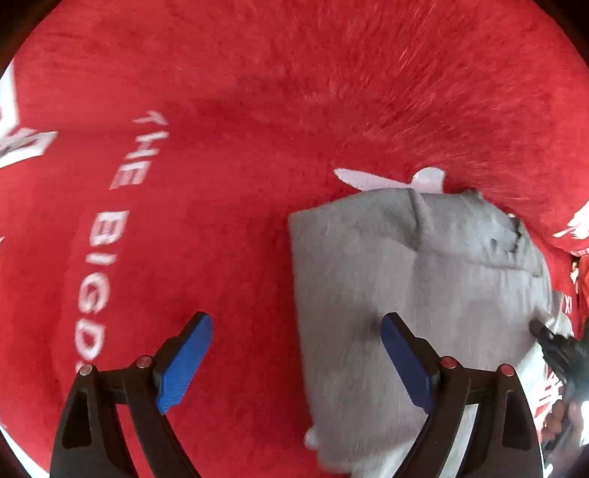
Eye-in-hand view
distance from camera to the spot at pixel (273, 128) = 14.7 centimetres
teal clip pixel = not in frame
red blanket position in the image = (219, 108)
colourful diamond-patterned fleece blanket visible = no
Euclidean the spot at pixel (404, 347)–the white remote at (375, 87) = white remote not found
